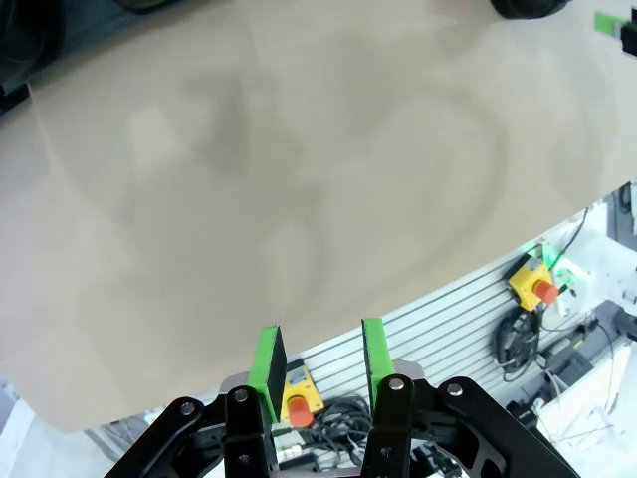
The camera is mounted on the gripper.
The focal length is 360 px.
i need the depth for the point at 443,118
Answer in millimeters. 359
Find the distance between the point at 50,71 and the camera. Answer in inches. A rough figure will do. 10
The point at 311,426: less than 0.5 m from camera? no
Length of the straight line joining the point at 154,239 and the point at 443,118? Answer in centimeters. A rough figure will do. 32
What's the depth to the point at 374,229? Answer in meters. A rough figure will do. 0.38
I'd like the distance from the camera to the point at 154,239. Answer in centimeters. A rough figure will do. 33
